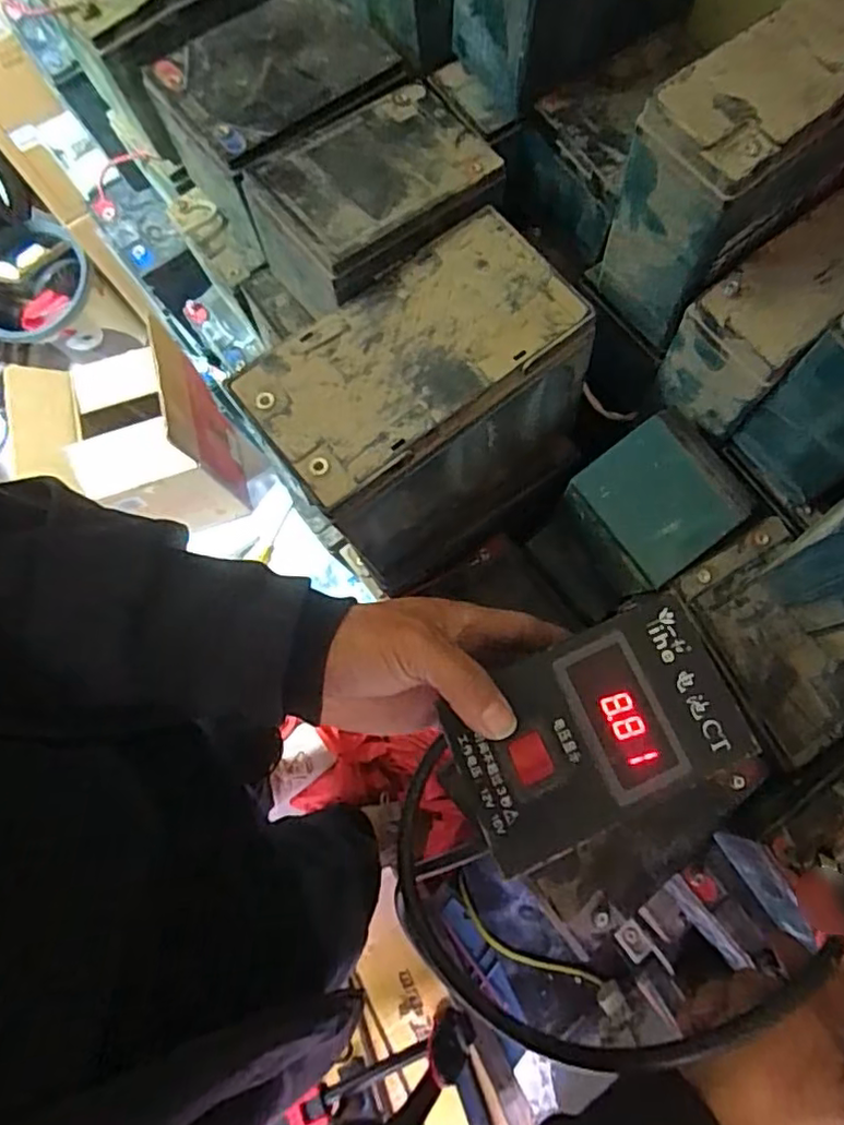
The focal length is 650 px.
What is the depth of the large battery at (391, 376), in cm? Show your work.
Edges: (305, 494), (576, 292)
Physical span: about 26.8 cm
Span in pixels = sqrt((576 - 305)^2 + (494 - 292)^2) = 338 px
Distance = focal length * physical span / span in pixels = 650 * 26.8 / 338 = 51.5 cm
